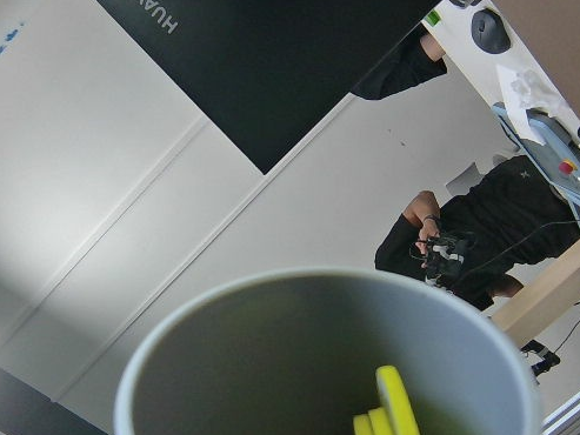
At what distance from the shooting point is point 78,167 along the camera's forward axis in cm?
258.2

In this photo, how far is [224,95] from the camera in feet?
2.334

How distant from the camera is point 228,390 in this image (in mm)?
132

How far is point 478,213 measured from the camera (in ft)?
6.230

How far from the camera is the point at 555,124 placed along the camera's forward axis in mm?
1130

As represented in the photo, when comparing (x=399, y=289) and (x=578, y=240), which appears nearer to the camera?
(x=399, y=289)

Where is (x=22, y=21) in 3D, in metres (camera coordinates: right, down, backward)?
(-0.994, -0.729, -2.032)

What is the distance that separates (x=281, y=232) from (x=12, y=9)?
150.8cm

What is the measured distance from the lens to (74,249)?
8.866 ft

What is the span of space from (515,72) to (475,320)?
1.124 m

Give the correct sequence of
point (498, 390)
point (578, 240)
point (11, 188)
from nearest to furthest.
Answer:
point (498, 390) → point (578, 240) → point (11, 188)

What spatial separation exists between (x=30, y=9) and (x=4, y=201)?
0.998 metres

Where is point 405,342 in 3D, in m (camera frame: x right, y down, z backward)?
(0.029, 0.031, -0.136)

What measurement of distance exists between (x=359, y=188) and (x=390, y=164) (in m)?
0.192

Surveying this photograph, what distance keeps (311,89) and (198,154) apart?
1964 mm

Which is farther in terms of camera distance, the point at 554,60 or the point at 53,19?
the point at 53,19

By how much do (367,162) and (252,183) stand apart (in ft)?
1.907

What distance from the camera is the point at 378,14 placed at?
27.28 inches

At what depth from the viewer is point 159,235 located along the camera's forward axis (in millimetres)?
2717

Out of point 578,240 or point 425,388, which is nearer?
point 425,388

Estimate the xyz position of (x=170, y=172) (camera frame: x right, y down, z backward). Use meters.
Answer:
(-0.579, -0.218, -2.622)

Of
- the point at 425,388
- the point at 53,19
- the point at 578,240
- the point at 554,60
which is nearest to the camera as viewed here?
the point at 425,388

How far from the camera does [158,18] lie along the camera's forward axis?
707 mm
